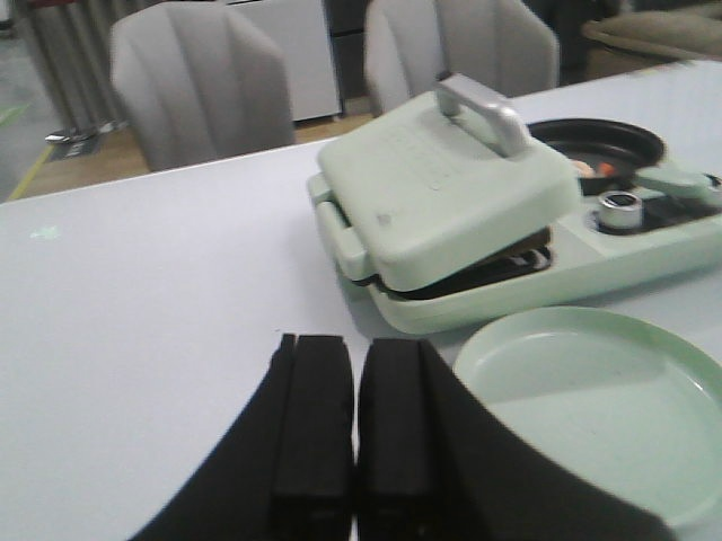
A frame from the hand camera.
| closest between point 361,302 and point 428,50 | point 361,302 |
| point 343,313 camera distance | 0.50 meters |
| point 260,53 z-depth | 1.60 meters |
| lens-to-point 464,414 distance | 0.08 meters |
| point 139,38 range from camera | 1.53 meters |
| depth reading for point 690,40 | 1.49 meters |
